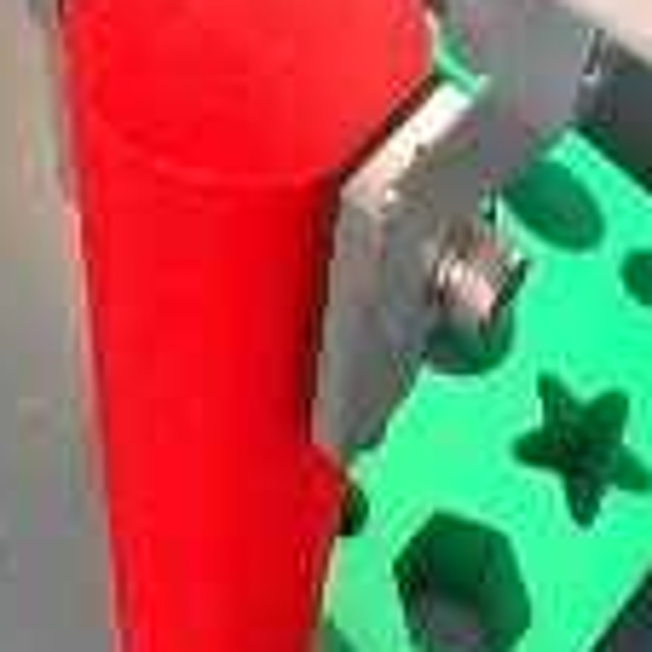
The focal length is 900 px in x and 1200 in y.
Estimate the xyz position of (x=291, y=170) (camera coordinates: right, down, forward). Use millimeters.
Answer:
(-5, -14, 113)

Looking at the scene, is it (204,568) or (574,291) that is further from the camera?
(574,291)

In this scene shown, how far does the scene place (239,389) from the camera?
13.4 centimetres

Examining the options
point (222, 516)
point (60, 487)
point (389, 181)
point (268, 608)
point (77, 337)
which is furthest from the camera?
point (77, 337)

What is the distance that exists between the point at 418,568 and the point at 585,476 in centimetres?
9.5

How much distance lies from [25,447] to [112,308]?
0.312 m

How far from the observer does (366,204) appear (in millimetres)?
111

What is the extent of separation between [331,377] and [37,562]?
0.302m

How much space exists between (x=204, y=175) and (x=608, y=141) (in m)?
0.425

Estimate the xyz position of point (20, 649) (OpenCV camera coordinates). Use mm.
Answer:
(-133, 106, 371)

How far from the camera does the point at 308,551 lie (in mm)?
171

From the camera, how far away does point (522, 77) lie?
0.107 metres

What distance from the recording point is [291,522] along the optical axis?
0.160 meters

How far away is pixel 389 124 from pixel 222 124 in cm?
2.2

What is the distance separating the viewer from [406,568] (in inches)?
14.85

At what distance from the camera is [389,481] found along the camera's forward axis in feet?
1.222

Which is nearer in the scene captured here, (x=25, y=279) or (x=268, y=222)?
(x=268, y=222)

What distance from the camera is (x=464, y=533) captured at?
0.374 metres

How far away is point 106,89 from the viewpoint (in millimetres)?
116

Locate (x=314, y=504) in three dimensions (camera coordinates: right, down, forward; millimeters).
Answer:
(-2, 24, 162)

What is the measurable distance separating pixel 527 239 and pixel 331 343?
33.2cm

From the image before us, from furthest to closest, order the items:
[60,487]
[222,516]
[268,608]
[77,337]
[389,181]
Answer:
1. [77,337]
2. [60,487]
3. [268,608]
4. [222,516]
5. [389,181]

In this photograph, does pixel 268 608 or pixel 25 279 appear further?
pixel 25 279
